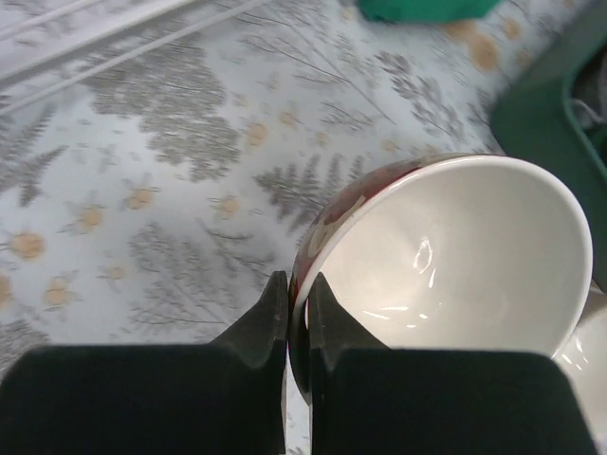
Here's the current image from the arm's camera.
The distance from the camera to the spot at pixel <270, 316> is 3.7 inches.
Comparing how far the spot at pixel <48, 40> and the spot at pixel <441, 203> are from the camera, the nearer is the spot at pixel <441, 203>.
From where the picture was taken, the spot at pixel <402, 136> is about 12.2 inches away.
